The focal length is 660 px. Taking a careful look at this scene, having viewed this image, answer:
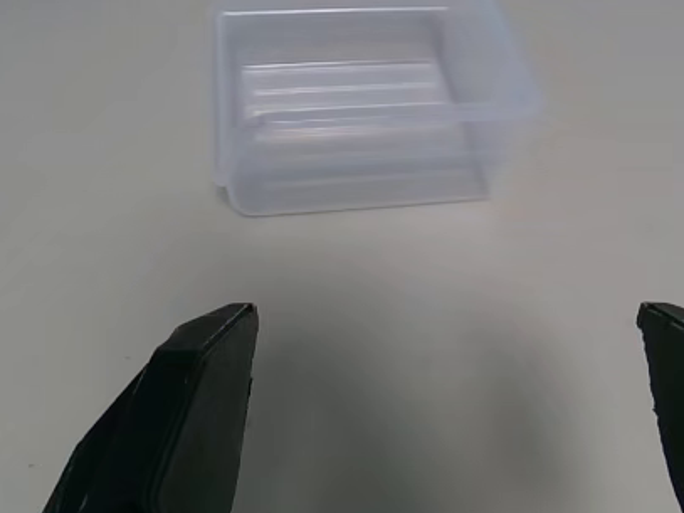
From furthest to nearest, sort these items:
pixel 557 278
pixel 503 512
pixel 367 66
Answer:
1. pixel 367 66
2. pixel 557 278
3. pixel 503 512

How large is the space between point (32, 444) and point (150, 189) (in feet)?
0.33

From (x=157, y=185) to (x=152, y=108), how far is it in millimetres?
46

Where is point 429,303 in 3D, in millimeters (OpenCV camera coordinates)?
(28, 15, 213)

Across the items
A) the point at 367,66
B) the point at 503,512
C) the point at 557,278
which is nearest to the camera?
the point at 503,512

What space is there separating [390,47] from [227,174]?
113 millimetres

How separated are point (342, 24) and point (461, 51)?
5.9 cm

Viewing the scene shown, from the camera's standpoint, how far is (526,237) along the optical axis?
0.765 ft

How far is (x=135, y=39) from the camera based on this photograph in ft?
1.02

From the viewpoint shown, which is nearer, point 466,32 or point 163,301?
point 163,301

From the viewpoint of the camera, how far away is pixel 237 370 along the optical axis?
11.0 cm

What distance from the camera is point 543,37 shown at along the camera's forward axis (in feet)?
1.05

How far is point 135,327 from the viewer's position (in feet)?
0.67

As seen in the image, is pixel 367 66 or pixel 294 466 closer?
pixel 294 466

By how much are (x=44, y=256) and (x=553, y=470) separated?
0.566ft

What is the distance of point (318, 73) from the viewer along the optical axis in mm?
291

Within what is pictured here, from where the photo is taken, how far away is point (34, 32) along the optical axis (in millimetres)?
310

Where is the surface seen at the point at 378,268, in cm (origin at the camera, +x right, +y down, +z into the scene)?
(1.2, 0.4, 22.3)

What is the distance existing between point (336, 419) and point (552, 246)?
0.332 feet

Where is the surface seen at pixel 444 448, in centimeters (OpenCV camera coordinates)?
(2.8, 5.3, 18.1)

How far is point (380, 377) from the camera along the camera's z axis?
0.20m

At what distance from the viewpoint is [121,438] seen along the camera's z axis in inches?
3.26
